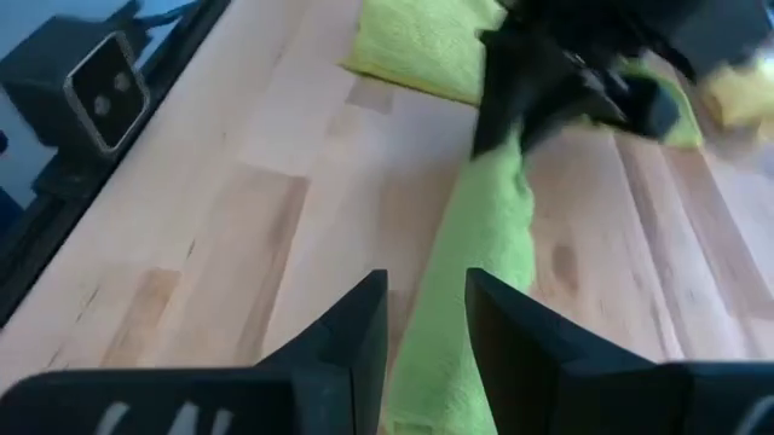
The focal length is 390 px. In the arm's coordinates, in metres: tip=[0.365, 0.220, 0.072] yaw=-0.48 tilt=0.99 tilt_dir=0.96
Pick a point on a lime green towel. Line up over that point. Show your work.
Lime green towel: pixel (437, 399)
Spot straight below the gripper: (378, 365)
Offset right in the image: about 0.024 m
Offset up in the image: about -0.014 m
Image right, in the arm's axes = (cos(yaw), sin(yaw)) = (cos(-0.48), sin(-0.48)) = (0.887, -0.462)
Image up, in the arm's axes = (-sin(yaw), cos(yaw)) = (0.462, 0.887)
Move = offset right * image right + offset up * image up = 0.024 * (0.887, -0.462) + (-0.014) * (0.462, 0.887) = (0.015, -0.024) m
Target = tip + move = (0.365, 0.220) + (0.015, -0.024) = (0.380, 0.196) m
Distance to move = sqrt(0.015^2 + (-0.024)^2) = 0.028 m
Lined up already (within 0.02 m)? 0.028 >= 0.02, so no
